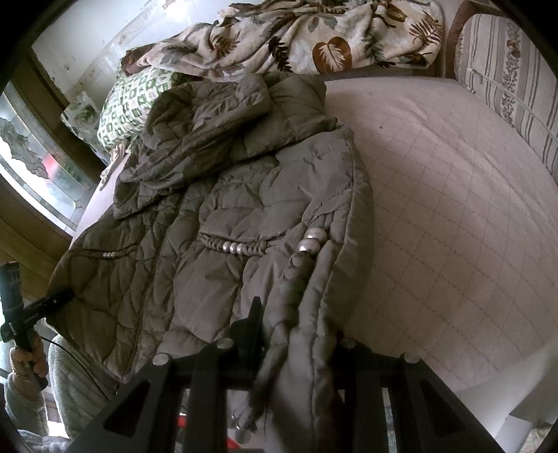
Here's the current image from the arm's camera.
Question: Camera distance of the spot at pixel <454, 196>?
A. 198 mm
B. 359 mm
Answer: A. 198 mm

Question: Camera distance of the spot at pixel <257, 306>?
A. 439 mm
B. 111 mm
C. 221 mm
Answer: B. 111 mm

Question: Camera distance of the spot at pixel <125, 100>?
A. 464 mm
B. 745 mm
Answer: A. 464 mm

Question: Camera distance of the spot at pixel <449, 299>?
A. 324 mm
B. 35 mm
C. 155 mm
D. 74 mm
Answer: C. 155 mm

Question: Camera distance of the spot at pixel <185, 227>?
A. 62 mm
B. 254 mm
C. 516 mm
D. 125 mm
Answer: B. 254 mm

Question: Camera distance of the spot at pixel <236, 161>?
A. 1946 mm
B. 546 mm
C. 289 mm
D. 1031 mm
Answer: C. 289 mm

